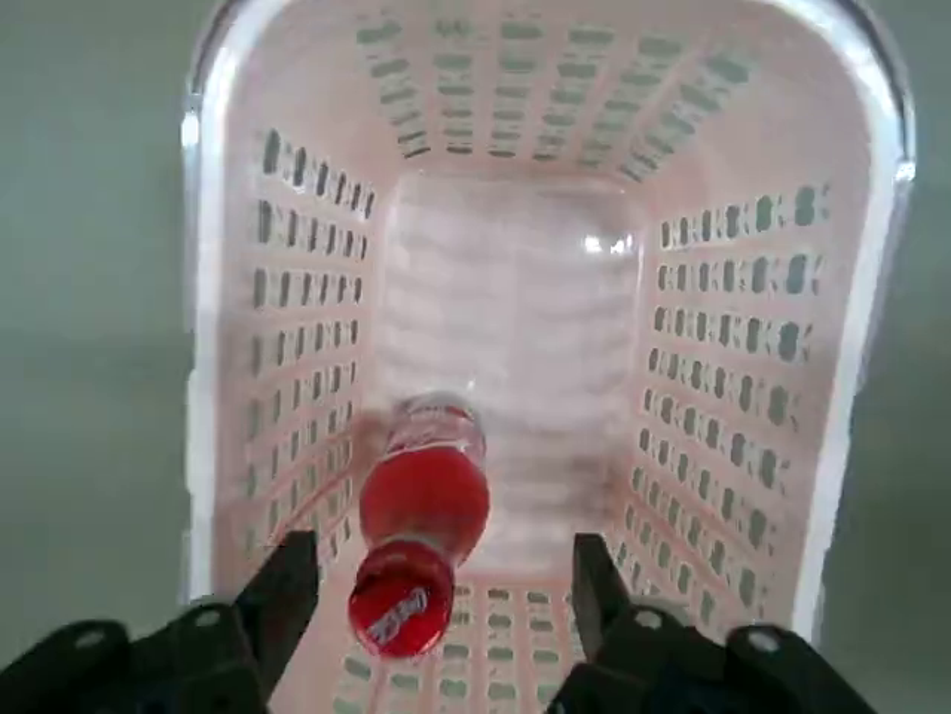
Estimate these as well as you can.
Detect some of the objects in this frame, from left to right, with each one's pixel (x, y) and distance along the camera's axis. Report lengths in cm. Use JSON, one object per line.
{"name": "red plastic bottle", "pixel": [424, 506], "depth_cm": 19.8}
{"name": "pink plastic basket", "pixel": [648, 243], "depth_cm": 31.6}

